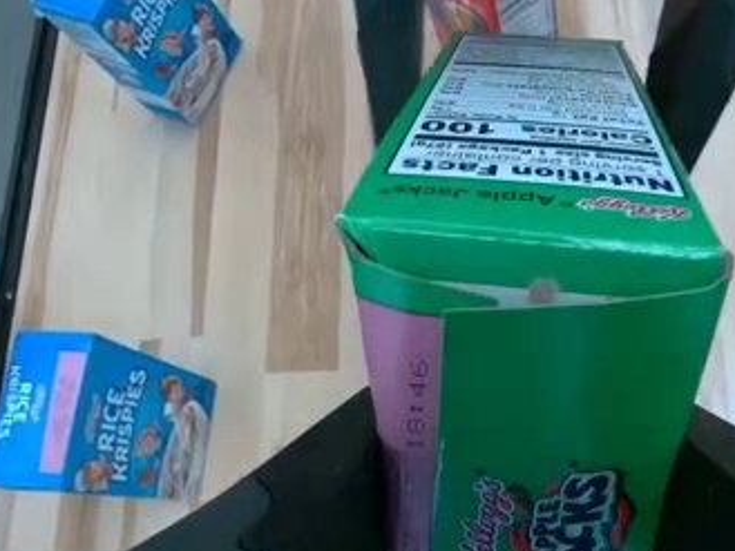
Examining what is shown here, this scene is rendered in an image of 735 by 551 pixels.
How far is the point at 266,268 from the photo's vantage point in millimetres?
477

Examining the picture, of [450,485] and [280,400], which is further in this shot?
[280,400]

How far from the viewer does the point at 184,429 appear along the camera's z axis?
424 millimetres

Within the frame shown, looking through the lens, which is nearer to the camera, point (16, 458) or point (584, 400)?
point (584, 400)

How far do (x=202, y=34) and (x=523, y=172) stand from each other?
451 millimetres

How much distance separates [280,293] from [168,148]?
0.145 metres

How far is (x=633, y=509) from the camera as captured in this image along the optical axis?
0.281 ft

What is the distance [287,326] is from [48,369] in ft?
0.485

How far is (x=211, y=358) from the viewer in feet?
1.539

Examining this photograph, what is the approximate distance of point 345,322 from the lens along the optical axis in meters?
0.450

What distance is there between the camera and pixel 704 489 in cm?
7.5

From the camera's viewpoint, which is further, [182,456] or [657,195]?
[182,456]

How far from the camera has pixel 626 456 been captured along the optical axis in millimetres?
82

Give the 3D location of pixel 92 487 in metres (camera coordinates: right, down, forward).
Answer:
(-0.129, 0.100, 0.352)

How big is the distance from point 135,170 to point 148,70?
0.088 metres

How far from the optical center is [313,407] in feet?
1.440

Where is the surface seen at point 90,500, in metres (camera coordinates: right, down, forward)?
(-0.170, 0.140, 0.461)
